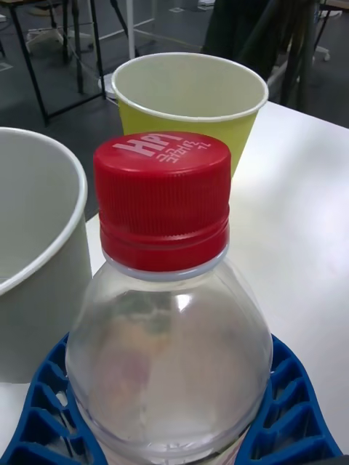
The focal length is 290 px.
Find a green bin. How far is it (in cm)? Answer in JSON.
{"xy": [190, 109], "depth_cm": 49.1}
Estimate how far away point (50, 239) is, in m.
0.377
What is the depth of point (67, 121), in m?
2.112
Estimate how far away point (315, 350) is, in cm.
37.9
